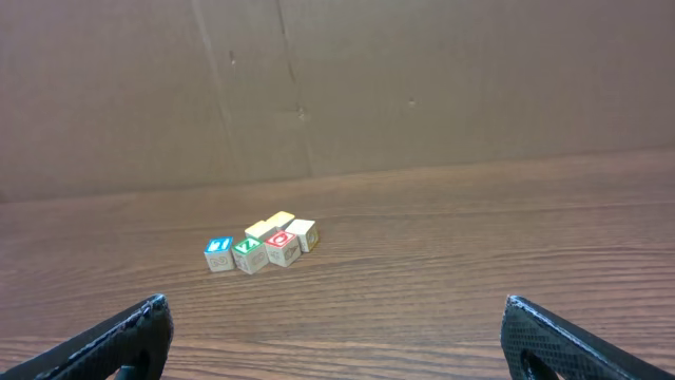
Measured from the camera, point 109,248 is 21 inches away.
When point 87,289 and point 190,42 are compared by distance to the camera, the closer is point 87,289.
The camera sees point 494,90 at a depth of 21 inches.
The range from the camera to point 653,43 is 19 inches.
